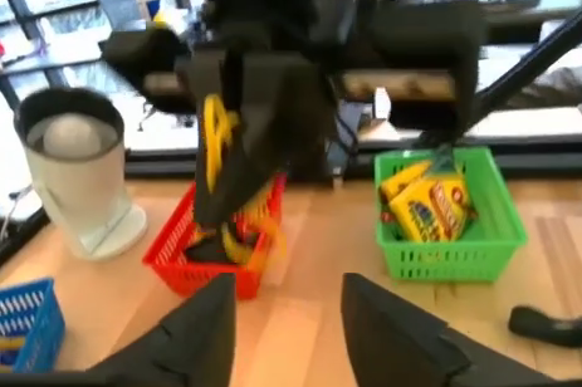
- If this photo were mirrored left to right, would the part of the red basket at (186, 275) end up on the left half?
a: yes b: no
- b: no
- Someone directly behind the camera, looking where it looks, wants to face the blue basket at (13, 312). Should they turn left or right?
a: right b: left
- b: left
